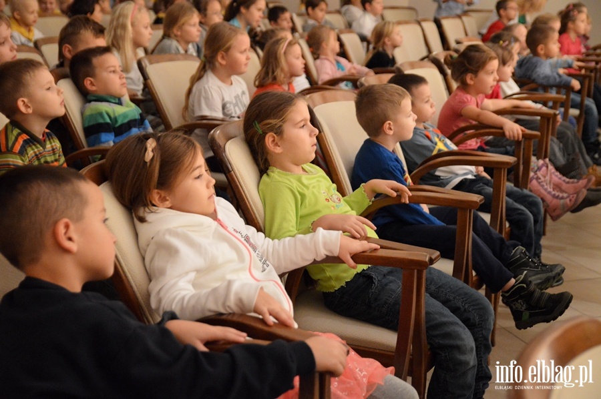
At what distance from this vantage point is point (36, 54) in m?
3.45

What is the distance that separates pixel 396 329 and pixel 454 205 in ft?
1.59

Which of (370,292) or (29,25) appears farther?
(29,25)

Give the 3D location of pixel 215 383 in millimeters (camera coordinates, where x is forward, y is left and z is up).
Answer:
(1099, 137, -297)

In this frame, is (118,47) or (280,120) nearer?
(280,120)

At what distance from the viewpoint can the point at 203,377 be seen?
1095 millimetres

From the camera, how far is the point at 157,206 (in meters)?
1.53

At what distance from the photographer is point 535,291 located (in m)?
2.17

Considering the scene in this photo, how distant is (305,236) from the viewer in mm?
1717

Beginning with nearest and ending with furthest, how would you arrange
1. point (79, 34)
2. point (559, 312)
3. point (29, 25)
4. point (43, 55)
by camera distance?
1. point (559, 312)
2. point (79, 34)
3. point (43, 55)
4. point (29, 25)

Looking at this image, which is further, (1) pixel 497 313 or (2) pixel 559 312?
(1) pixel 497 313

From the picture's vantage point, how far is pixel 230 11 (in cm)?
493

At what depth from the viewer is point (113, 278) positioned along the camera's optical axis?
1423 mm

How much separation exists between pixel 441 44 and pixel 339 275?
494cm

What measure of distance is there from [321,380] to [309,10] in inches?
229

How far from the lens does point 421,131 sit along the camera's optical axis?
9.29 ft

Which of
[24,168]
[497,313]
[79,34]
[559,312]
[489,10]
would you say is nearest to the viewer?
[24,168]

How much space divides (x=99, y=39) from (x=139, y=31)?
0.56 meters

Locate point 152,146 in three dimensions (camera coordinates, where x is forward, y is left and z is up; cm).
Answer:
(150, 33, 12)

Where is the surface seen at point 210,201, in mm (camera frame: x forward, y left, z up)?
(1561, 207, -5)

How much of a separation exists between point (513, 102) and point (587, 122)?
5.37ft

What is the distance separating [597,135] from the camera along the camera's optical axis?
5113 millimetres

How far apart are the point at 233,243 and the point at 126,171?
0.29 metres
